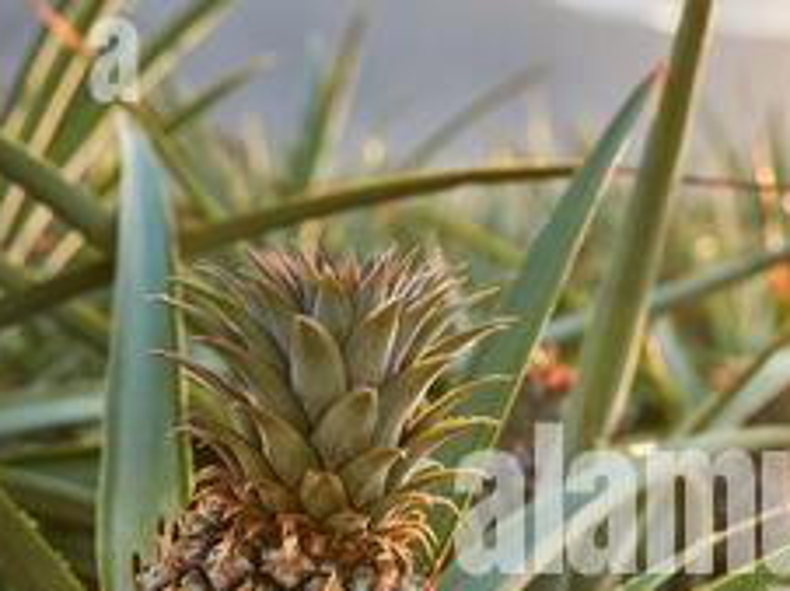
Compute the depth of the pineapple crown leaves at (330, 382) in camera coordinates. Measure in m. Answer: approx. 1.22 m
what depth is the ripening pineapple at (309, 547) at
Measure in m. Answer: approx. 1.24 m
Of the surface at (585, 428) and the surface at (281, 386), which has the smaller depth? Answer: the surface at (281, 386)
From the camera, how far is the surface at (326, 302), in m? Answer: approx. 1.22 m
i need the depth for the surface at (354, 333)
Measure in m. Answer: approx. 1.22 m
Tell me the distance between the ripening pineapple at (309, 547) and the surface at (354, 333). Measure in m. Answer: approx. 0.09 m
